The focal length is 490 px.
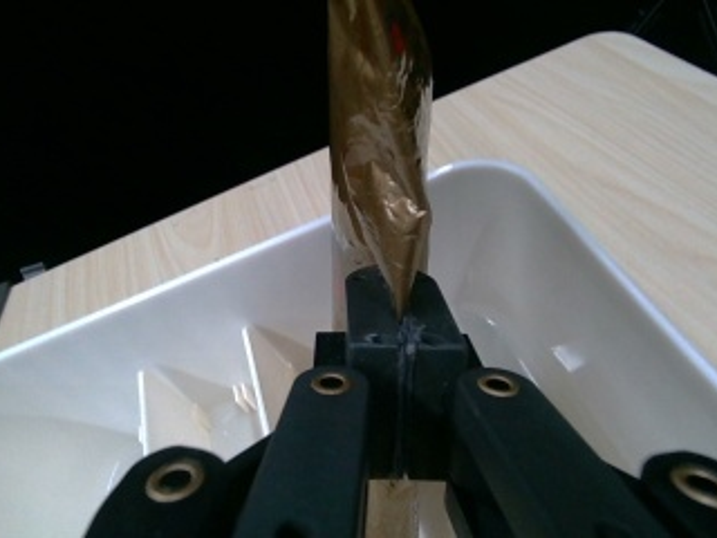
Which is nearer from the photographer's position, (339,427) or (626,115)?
(339,427)

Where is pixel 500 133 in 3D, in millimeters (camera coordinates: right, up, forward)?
(96, 92, 335)

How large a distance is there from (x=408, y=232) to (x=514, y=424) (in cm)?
3.6

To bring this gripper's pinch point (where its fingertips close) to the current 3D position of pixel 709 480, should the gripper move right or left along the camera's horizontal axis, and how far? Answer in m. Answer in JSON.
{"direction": "right", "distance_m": 0.036}

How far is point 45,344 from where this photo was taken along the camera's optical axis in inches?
7.02

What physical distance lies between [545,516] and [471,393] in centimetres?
2.2

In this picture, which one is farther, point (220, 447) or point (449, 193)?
point (220, 447)

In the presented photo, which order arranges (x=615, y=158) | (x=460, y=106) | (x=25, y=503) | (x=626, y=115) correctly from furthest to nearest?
(x=460, y=106), (x=626, y=115), (x=615, y=158), (x=25, y=503)

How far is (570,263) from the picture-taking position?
172mm

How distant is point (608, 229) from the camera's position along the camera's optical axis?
268 millimetres

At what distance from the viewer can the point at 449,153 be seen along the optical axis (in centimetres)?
33.4

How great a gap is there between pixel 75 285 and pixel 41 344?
178mm

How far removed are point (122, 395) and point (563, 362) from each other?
0.189 meters

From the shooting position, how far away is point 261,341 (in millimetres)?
210

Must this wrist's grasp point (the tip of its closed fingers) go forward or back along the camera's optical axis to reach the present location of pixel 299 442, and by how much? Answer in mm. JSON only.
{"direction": "back", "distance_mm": 53}

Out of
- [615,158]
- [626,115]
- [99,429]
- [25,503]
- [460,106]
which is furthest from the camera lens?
[460,106]

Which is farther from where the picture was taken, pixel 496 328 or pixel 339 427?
pixel 496 328

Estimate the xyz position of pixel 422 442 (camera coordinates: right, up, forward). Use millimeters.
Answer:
(11, -29, 81)

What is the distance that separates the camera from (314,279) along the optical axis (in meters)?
0.201

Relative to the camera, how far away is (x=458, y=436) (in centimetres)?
7.1

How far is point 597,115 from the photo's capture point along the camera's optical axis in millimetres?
326

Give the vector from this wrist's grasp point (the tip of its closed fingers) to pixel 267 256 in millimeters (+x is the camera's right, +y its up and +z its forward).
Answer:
(-39, 11, 72)

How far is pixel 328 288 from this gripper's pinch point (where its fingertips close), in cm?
9.6

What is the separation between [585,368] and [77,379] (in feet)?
0.662

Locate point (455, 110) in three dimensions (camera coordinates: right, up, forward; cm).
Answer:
(7.1, 11.6, 36.1)

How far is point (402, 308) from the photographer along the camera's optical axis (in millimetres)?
88

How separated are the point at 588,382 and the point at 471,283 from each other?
70 millimetres
